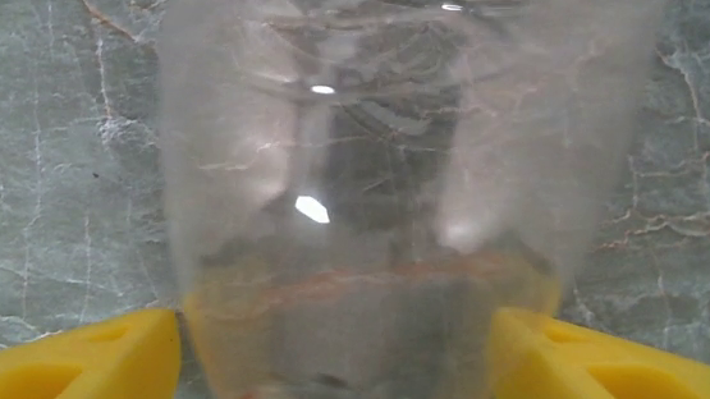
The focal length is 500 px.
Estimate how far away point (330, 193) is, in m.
0.10
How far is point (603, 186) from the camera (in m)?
0.10
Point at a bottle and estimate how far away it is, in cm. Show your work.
Pixel: (411, 27)
Edge pixels: (163, 148), (626, 148)
Size in pixels = 626 − 163 = 463 px
Real size ≈ 9.5 cm
Depth = focal length × real size / size in pixels = 500 × 9.5 / 463 = 10.3 cm
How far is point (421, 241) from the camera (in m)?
0.10
